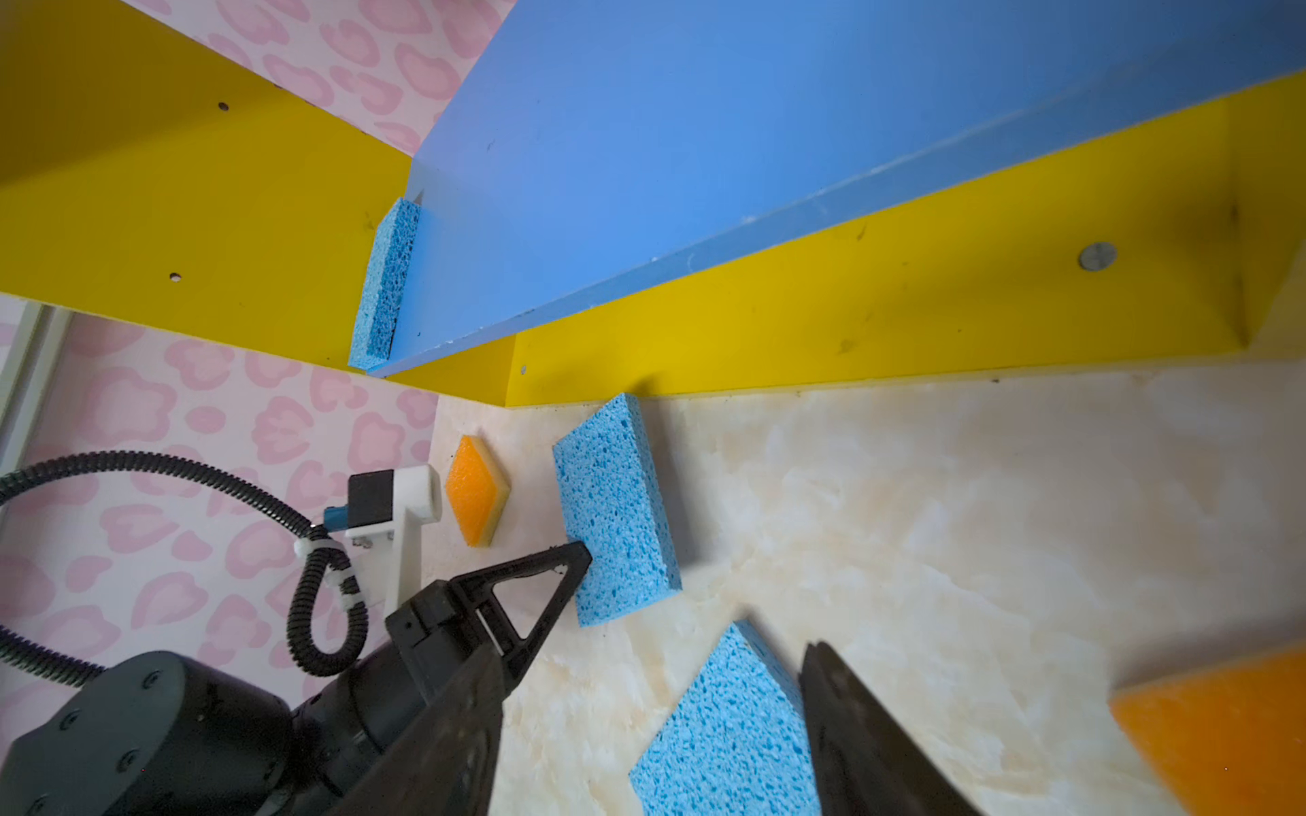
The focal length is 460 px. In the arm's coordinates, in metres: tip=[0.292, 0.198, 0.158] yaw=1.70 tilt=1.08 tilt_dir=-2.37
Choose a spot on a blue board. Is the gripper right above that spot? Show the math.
Blue board: pixel (650, 137)
Going straight down, the gripper lands at: (914, 618)
Offset right in the picture ~ 0.000 m
Offset up in the picture ~ 0.136 m
Picture right, in the arm's axes = (cos(yaw), sin(yaw)) = (cos(1.70), sin(1.70)) = (-0.129, 0.992)
Picture up, in the arm's axes = (-sin(yaw), cos(yaw)) = (-0.992, -0.129)
Move = offset right * picture right + offset up * picture up = 0.000 * (-0.129, 0.992) + 0.136 * (-0.992, -0.129) = (-0.135, -0.018) m
Goal = tip + move = (0.292, 0.198) + (-0.135, -0.018) = (0.157, 0.180) m
Length of the move = sqrt((-0.135)**2 + (-0.018)**2) = 0.136 m
Lined up (within 0.02 m)? 0.136 >= 0.02, so no
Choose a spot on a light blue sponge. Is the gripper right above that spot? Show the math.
Light blue sponge: pixel (392, 245)
Going straight down, the gripper lands at: (914, 618)
Offset right in the picture ~ -0.273 m
Offset up in the picture ~ 0.243 m
Picture right, in the arm's axes = (cos(yaw), sin(yaw)) = (cos(1.70), sin(1.70)) = (-0.129, 0.992)
Picture up, in the arm's axes = (-sin(yaw), cos(yaw)) = (-0.992, -0.129)
Move = offset right * picture right + offset up * picture up = -0.273 * (-0.129, 0.992) + 0.243 * (-0.992, -0.129) = (-0.206, -0.302) m
Goal = tip + move = (0.292, 0.198) + (-0.206, -0.302) = (0.086, -0.104) m
Length of the move = sqrt((-0.206)**2 + (-0.302)**2) = 0.366 m
Lined up (within 0.02 m)? 0.366 >= 0.02, so no
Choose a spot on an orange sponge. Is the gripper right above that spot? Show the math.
Orange sponge: pixel (473, 485)
Going straight down, the gripper lands at: (914, 618)
Offset right in the picture ~ -0.412 m
Offset up in the picture ~ 0.102 m
Picture right, in the arm's axes = (cos(yaw), sin(yaw)) = (cos(1.70), sin(1.70)) = (-0.129, 0.992)
Picture up, in the arm's axes = (-sin(yaw), cos(yaw)) = (-0.992, -0.129)
Move = offset right * picture right + offset up * picture up = -0.412 * (-0.129, 0.992) + 0.102 * (-0.992, -0.129) = (-0.048, -0.422) m
Goal = tip + move = (0.292, 0.198) + (-0.048, -0.422) = (0.244, -0.224) m
Length of the move = sqrt((-0.048)**2 + (-0.422)**2) = 0.425 m
Lined up (within 0.02 m)? 0.425 >= 0.02, so no
